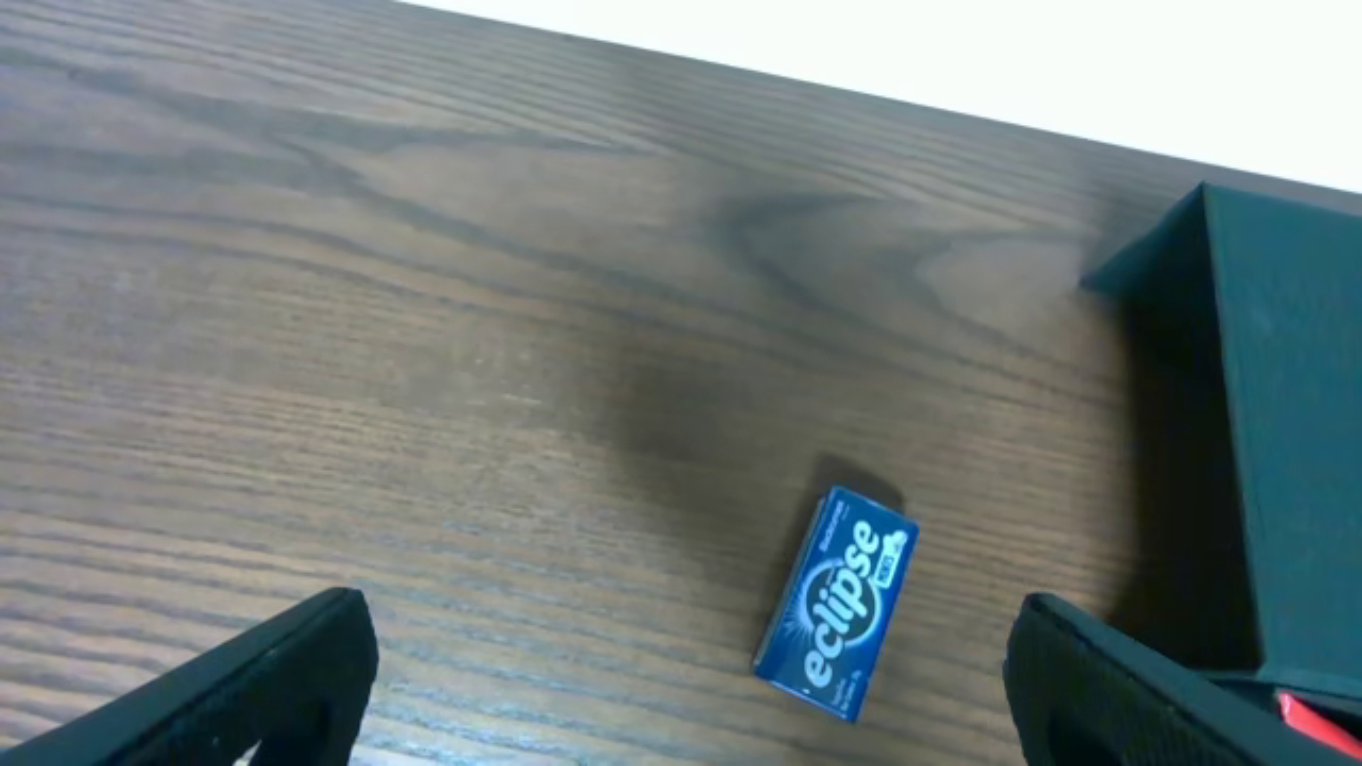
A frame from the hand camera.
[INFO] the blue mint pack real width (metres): 0.039
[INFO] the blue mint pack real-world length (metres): 0.077
